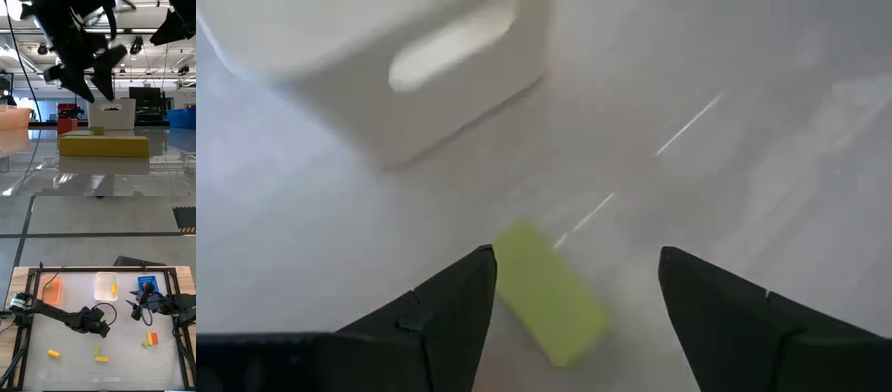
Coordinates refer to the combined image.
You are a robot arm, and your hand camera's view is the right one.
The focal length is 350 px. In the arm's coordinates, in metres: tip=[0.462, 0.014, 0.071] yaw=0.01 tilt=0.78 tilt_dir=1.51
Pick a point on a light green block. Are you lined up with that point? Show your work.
Light green block: at (550, 293)
Going straight down, the gripper lands at: (563, 288)
Error right in the picture ≈ -0.006 m
Error up in the picture ≈ -0.002 m
Picture right, in the arm's axes = (cos(yaw), sin(yaw)) = (cos(0.01), sin(0.01)) = (1.000, 0.010)
Picture up, in the arm's axes = (-sin(yaw), cos(yaw)) = (-0.010, 1.000)
Move = error right × picture right + error up × picture up = -0.006 × (1.000, 0.010) + (-0.002) × (-0.010, 1.000) = (-0.006, -0.002) m
Goal = tip + move = (0.462, 0.014) + (-0.006, -0.002) = (0.456, 0.012) m
Distance to move = √((-0.006)² + (-0.002)²) = 0.006 m
Lined up (within 0.02 m)? 0.006 < 0.02, so yes
